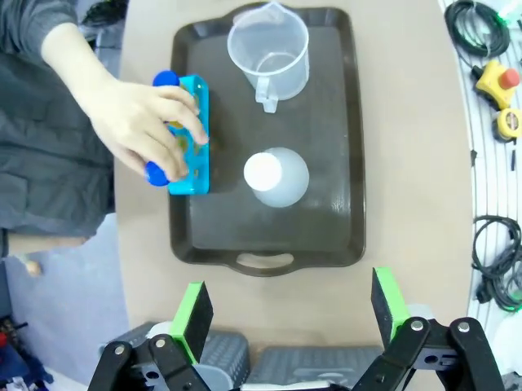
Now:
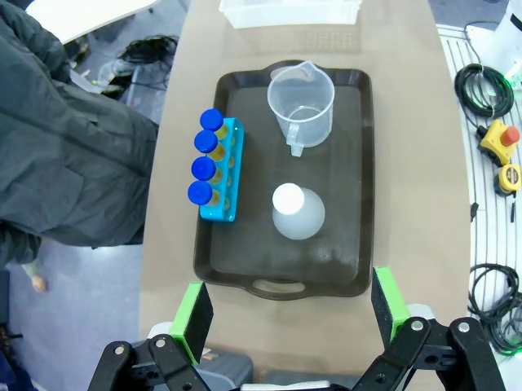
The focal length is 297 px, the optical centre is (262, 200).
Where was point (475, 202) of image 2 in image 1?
[473, 149]
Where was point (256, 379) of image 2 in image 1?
[253, 358]
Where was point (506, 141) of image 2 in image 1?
[505, 84]
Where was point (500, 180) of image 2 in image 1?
[499, 125]
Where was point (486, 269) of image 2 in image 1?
[487, 221]
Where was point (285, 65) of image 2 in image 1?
[249, 9]
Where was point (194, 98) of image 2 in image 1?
[151, 57]
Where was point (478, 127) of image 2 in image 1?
[472, 67]
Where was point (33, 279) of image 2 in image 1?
[27, 265]
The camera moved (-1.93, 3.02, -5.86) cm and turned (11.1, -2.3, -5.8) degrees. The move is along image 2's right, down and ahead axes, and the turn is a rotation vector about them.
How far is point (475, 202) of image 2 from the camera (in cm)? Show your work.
Match in image 1: (473, 149)
Lens distortion: too large to triangulate
Depth ≈ 52.6 cm
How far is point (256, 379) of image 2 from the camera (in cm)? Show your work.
Match in image 1: (253, 358)
Lens distortion: too large to triangulate
Depth ≈ 44.9 cm
